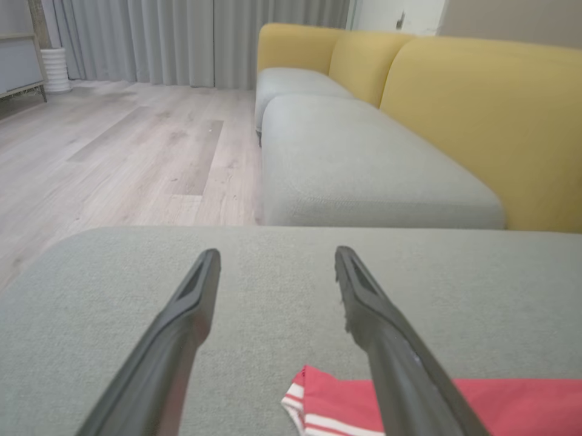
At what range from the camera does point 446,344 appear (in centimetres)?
30.3

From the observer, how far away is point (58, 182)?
4.121ft

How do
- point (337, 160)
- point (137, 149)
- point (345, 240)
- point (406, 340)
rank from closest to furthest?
point (406, 340) → point (345, 240) → point (337, 160) → point (137, 149)

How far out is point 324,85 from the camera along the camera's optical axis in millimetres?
1980

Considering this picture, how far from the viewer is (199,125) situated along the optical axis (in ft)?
7.109

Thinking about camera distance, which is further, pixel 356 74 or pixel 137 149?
pixel 356 74

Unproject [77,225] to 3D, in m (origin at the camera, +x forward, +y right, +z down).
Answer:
(1.017, -0.770, 0.026)

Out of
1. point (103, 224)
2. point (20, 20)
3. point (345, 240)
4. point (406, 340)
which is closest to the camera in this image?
point (406, 340)

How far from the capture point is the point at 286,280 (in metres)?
0.364

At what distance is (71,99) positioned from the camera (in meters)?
2.493

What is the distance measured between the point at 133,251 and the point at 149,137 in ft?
5.591

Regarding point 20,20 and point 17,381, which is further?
point 20,20

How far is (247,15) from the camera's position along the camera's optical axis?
323.3cm

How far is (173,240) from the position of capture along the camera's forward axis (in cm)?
43.1

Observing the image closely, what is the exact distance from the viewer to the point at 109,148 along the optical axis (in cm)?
165.0

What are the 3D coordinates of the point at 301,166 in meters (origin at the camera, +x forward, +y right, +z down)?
(0.768, 0.026, -0.131)

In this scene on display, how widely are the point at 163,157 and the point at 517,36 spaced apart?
1692 millimetres

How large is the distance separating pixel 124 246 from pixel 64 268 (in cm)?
7.7

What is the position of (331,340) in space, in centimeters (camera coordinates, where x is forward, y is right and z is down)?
(29.5, 4.1, 12.3)

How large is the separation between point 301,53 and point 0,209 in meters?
2.454

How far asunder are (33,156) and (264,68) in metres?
1.976

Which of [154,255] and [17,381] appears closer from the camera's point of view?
[17,381]

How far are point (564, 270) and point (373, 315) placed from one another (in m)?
0.539
